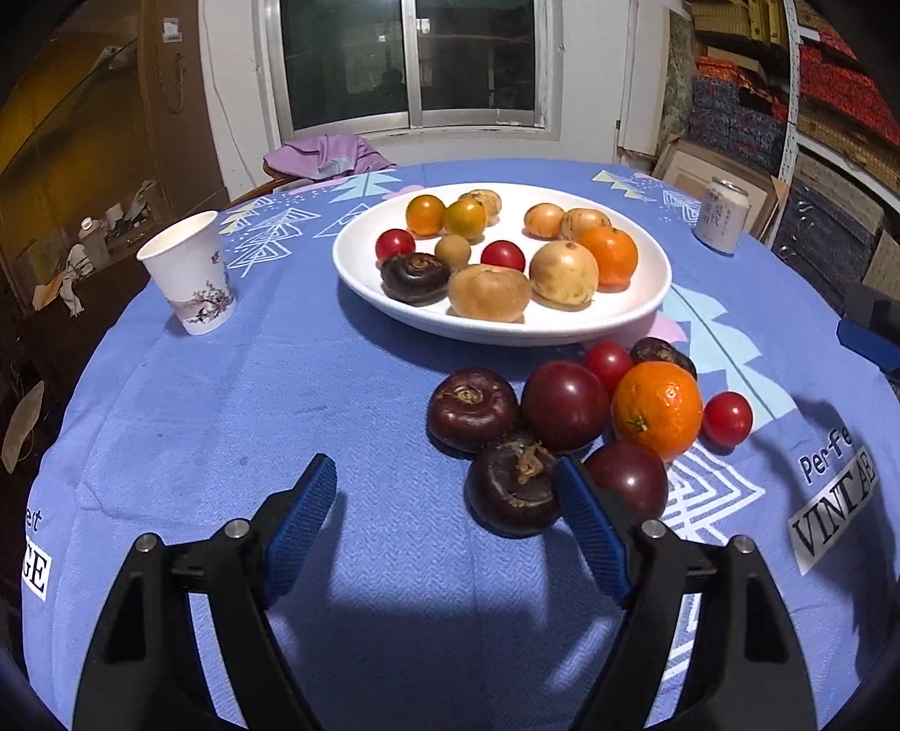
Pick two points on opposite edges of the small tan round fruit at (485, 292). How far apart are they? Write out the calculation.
True size ≈ 4.5 cm
Endpoints: (447, 287), (530, 298)
Apparent size = sqrt((530 - 447)^2 + (298 - 287)^2) = 84 px
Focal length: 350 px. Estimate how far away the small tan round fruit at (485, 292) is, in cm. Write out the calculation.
Distance = focal length * true size / apparent size = 350 * 4.5 / 84 = 18.8 cm
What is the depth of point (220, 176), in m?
0.994
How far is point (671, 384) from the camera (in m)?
0.124
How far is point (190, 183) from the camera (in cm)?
80.8
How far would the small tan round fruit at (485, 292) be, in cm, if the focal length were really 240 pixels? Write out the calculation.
Distance = focal length * true size / apparent size = 240 * 4.5 / 84 = 12.9 cm
